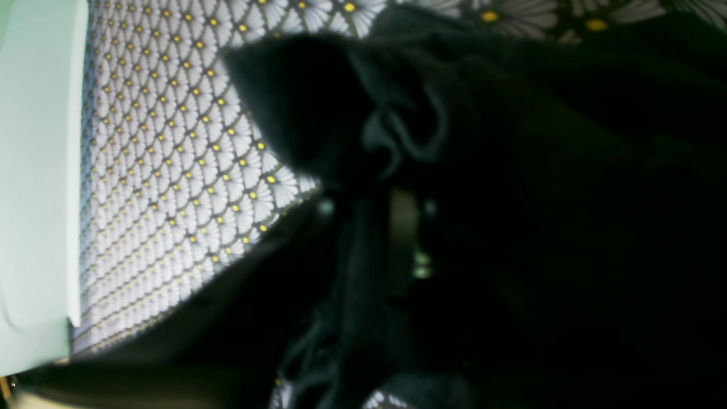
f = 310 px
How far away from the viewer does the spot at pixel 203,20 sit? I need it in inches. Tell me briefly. The estimated depth of the spot at pixel 203,20 from the camera is 9.0 in.
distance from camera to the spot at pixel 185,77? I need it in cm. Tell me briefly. Along the camera's viewing axis, the spot at pixel 185,77 is 25.1 cm out.
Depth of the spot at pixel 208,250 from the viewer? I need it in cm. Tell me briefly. Looking through the camera, the spot at pixel 208,250 is about 25.7 cm away.
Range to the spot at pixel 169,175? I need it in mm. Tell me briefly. From the lens, the spot at pixel 169,175 is about 285 mm away.
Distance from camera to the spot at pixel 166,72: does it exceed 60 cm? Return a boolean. false
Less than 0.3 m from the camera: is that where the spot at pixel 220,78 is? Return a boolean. true
